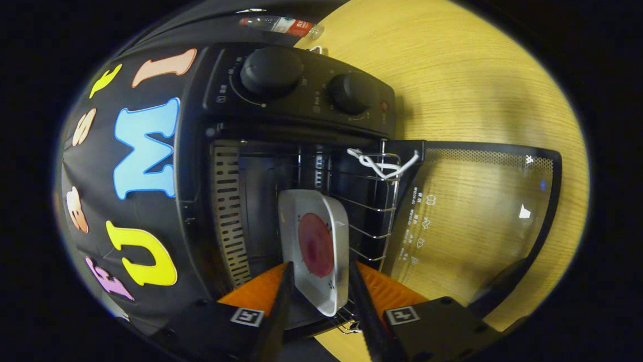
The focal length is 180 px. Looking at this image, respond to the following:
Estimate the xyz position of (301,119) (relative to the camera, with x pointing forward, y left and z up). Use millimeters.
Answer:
(109, 12, 44)

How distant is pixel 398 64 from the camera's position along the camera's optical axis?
16.0 cm

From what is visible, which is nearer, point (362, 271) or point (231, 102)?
point (231, 102)

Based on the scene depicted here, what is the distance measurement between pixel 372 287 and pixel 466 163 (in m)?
0.135

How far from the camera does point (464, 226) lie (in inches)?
4.69

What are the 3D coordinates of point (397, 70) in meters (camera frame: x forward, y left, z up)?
(0.164, -0.087, 0.151)

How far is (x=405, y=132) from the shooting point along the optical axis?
17.0 cm

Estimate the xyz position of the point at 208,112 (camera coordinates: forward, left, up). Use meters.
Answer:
(0.078, 0.060, 0.044)

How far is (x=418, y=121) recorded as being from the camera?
0.156 meters

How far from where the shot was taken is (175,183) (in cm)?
7.7

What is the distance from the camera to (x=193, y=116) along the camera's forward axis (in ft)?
0.247

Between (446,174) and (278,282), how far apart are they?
0.170 m

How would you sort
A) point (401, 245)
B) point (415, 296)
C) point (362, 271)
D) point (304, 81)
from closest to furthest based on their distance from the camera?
point (415, 296), point (304, 81), point (362, 271), point (401, 245)

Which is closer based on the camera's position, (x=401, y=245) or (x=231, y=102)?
(x=231, y=102)

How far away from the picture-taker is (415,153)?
0.124 metres

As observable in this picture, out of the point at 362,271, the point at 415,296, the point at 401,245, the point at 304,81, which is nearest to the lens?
the point at 415,296

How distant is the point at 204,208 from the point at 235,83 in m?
0.085

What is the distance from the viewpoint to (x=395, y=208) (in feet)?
0.474

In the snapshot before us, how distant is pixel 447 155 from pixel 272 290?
0.183 meters

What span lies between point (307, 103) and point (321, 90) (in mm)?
17

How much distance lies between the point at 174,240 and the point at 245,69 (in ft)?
2.149

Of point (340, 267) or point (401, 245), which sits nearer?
point (340, 267)

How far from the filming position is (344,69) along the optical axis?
118 mm
